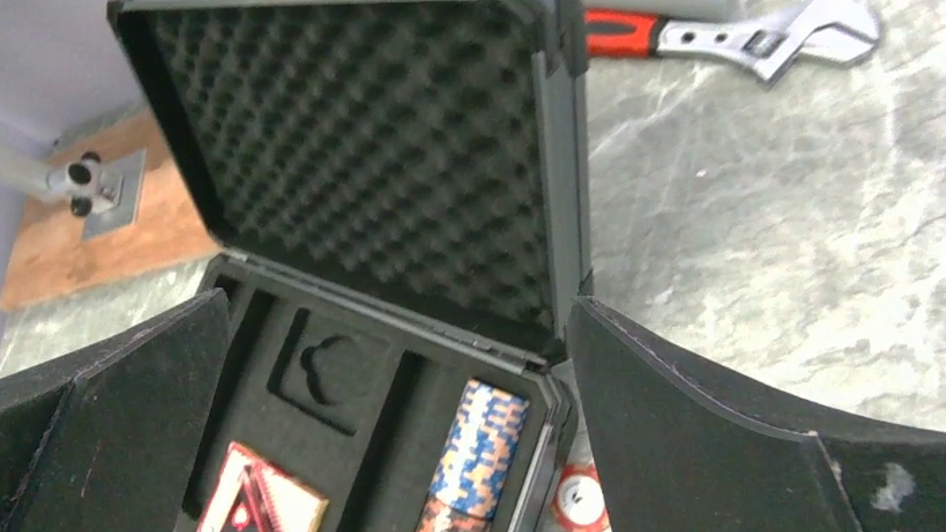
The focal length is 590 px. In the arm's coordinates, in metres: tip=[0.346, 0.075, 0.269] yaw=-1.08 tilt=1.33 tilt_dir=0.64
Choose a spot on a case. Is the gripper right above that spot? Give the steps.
Case: at (366, 96)
Where the gripper would land: (630, 413)
Gap right in the image ≈ -0.085 m
Gap up in the image ≈ 0.159 m
Image right, in the arm's axes = (cos(yaw), sin(yaw)) = (cos(-1.08), sin(-1.08)) = (0.471, -0.882)
Image up, in the arm's axes = (-sin(yaw), cos(yaw)) = (0.882, 0.471)
Move = gap right · image right + gap up · image up = -0.085 · (0.471, -0.882) + 0.159 · (0.882, 0.471) = (0.100, 0.150) m
Goal = tip + move = (0.346, 0.075) + (0.100, 0.150) = (0.446, 0.225) m
Distance to move = √(0.100² + 0.150²) = 0.180 m
Lined up (within 0.02 m)? 0.180 ≥ 0.02, so no
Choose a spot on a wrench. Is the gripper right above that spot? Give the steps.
Wrench: at (826, 29)
Where the gripper would land: (630, 413)
Gap right in the image ≈ 0.152 m
Gap up in the image ≈ 0.217 m
Image right, in the arm's axes = (cos(yaw), sin(yaw)) = (cos(-1.08), sin(-1.08)) = (0.471, -0.882)
Image up, in the arm's axes = (-sin(yaw), cos(yaw)) = (0.882, 0.471)
Move = gap right · image right + gap up · image up = 0.152 · (0.471, -0.882) + 0.217 · (0.882, 0.471) = (0.263, -0.032) m
Goal = tip + move = (0.346, 0.075) + (0.263, -0.032) = (0.609, 0.043) m
Distance to move = √(0.263² + (-0.032)²) = 0.265 m
Lined up (within 0.02 m)? 0.265 ≥ 0.02, so no
